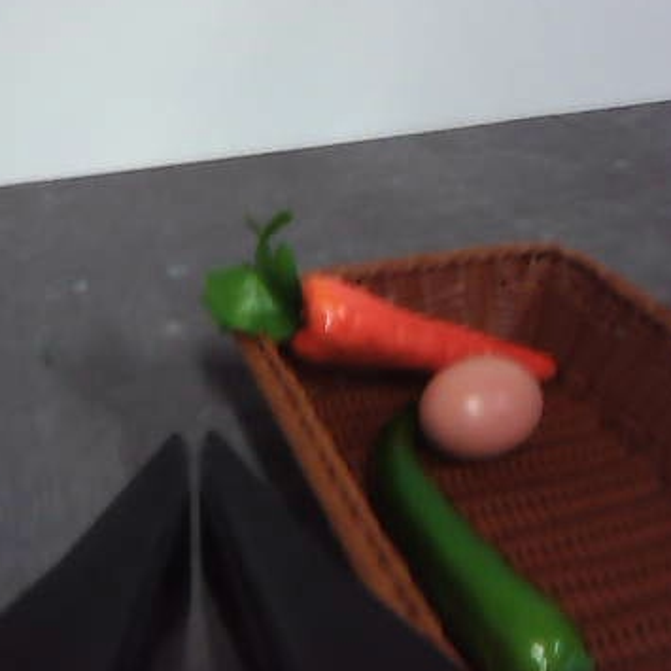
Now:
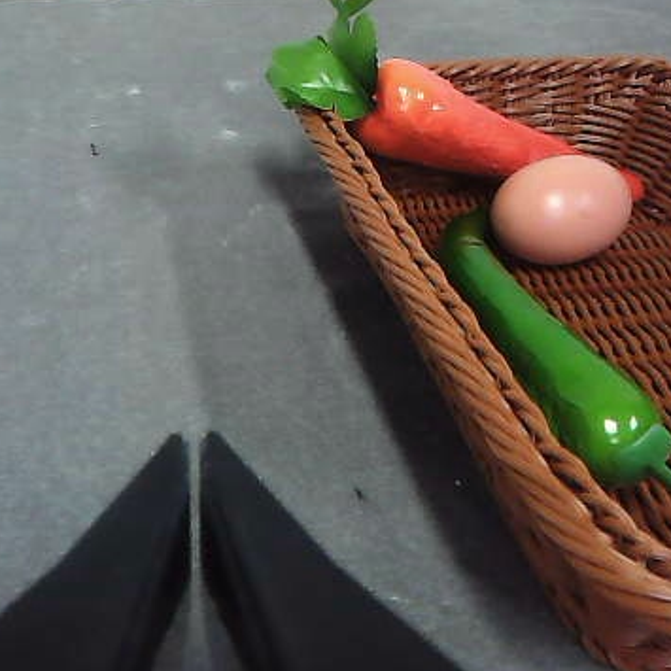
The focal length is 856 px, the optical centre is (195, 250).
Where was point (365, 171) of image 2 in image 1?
[298, 401]
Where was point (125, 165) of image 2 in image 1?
[78, 373]
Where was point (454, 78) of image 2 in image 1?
[373, 280]
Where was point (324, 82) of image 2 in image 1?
[253, 306]
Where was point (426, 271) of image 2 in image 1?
[358, 517]
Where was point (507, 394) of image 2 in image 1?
hidden
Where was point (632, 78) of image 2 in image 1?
[532, 264]
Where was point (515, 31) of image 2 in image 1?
[430, 187]
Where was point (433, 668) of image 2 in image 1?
on the gripper
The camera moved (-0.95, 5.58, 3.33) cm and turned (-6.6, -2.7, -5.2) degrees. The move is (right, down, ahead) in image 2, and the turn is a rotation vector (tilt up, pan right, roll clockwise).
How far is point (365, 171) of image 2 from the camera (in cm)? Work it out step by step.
Same point in image 1: (298, 401)
Lens distortion: small
Corrected for the turn = (298, 401) rotated by (6.6, 2.7, 5.2) degrees = (328, 312)
Parallax in y = 312 − 171 = 141 px
Pixels from centre = 312 − 250 = 62 px
Depth = (focal length × move down − pixels from centre × move ahead) / parallax = (856 × 5.58 − 62 × 3.33) / 141 = (4776.48 − 206.46) / 141 = 4570.02 / 141 = 32.4 cm
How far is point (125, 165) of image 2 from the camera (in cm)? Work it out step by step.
Same point in image 1: (78, 373)
Lens distortion: small
Corrected for the turn = (78, 373) rotated by (6.6, 2.7, 5.2) degrees = (114, 264)
Parallax in y = 264 − 165 = 99 px
Pixels from centre = 264 − 250 = 14 px
Depth = (focal length × move down − pixels from centre × move ahead) / parallax = (856 × 5.58 − 14 × 3.33) / 99 = (4776.48 − 46.62) / 99 = 4729.86 / 99 = 47.8 cm
